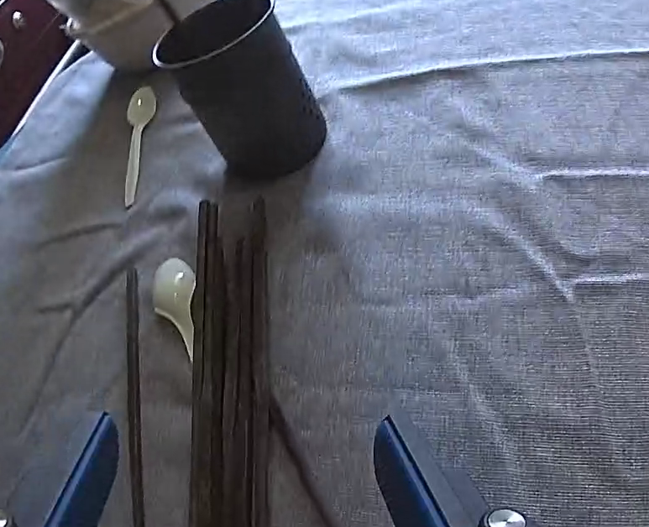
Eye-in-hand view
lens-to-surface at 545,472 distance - 186 mm.
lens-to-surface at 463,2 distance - 393 mm.
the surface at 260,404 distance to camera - 242 mm.
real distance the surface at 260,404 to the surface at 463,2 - 364 mm.
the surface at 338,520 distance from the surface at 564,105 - 271 mm.
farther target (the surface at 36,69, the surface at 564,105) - The surface at 36,69.
